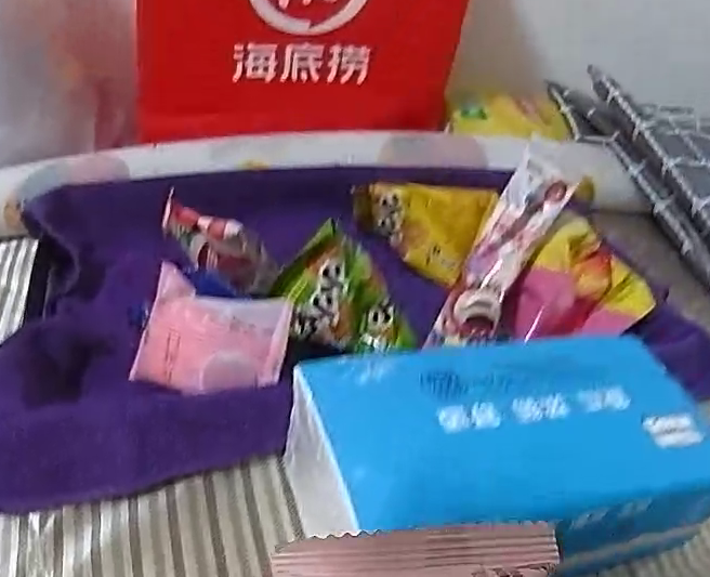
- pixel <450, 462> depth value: 0.199 meters
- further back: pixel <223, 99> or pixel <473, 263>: Pixel <223, 99>
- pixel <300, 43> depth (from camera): 0.447 meters
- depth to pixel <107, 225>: 0.389 meters
